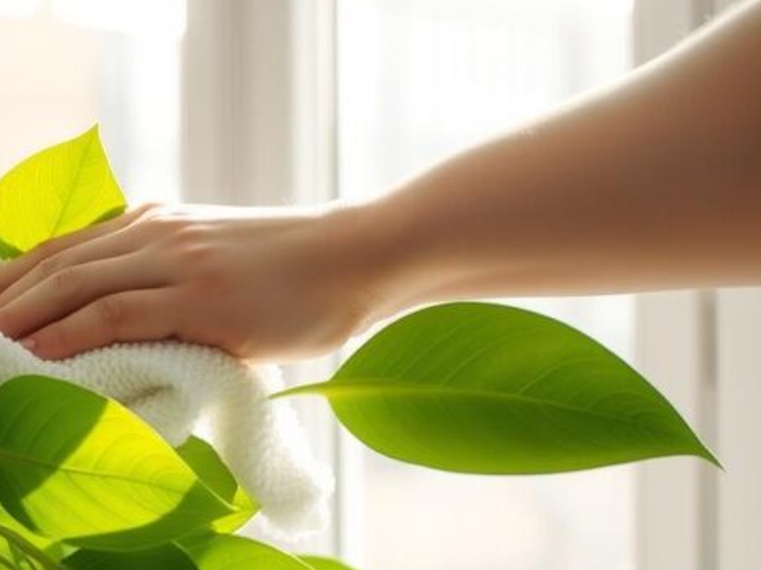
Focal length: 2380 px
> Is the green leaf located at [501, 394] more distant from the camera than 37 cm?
yes
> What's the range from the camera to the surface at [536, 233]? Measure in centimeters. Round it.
101 cm
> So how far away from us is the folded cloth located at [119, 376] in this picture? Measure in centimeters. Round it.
102 cm
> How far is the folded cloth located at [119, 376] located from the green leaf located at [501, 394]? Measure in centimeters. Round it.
17 cm
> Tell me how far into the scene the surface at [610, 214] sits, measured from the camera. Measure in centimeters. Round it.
100 cm
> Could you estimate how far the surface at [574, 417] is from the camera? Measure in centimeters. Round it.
91 cm
